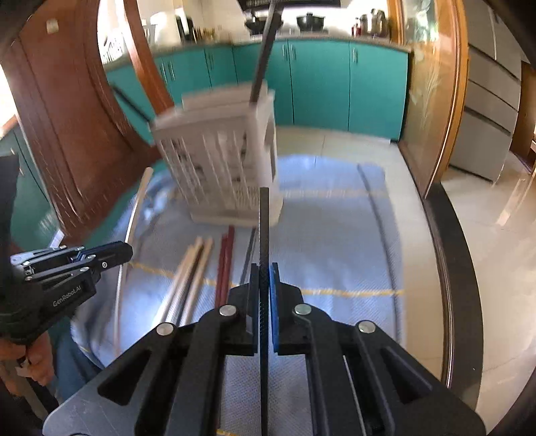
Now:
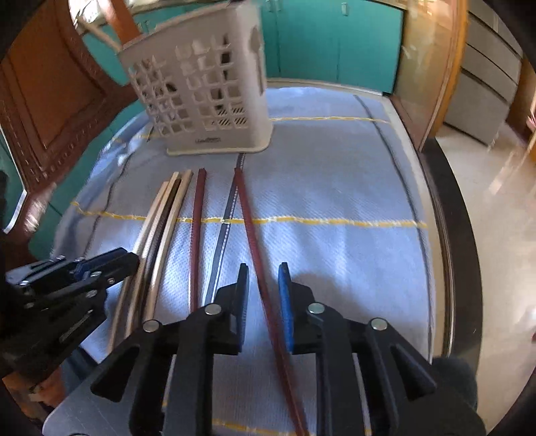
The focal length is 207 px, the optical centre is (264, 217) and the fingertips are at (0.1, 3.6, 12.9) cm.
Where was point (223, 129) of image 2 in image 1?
[240, 209]
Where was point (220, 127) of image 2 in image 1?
[238, 206]
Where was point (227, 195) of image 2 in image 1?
[243, 265]
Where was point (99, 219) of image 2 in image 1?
[130, 270]
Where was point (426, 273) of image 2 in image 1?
[396, 333]
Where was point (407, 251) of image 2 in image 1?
[381, 316]
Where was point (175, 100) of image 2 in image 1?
[201, 180]
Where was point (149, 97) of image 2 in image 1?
[177, 172]
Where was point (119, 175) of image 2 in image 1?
[147, 230]
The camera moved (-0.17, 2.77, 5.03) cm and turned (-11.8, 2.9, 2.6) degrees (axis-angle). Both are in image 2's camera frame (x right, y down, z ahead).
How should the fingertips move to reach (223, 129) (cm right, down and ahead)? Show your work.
Match in image 1: (240, 209)
Lens distortion: too large to triangulate
Depth by eye ≈ 19.7 cm
Right of the camera ≈ -4.3 cm
Down from the camera ≈ -9.1 cm
Offset = (right, down, depth) - fingertips = (-4.3, -9.1, 19.7) - (0.1, 3.6, 12.9) = (-4.4, -12.7, 6.8) cm
Between the fingers? no
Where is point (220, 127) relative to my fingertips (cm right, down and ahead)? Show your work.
Match in image 1: (238, 206)
Lens distortion: too large to triangulate
Depth by eye ≈ 19.4 cm
Right of the camera ≈ -4.5 cm
Down from the camera ≈ -9.3 cm
Offset = (right, down, depth) - fingertips = (-4.5, -9.3, 19.4) - (0.1, 3.6, 12.9) = (-4.6, -12.9, 6.5) cm
Between the fingers? no
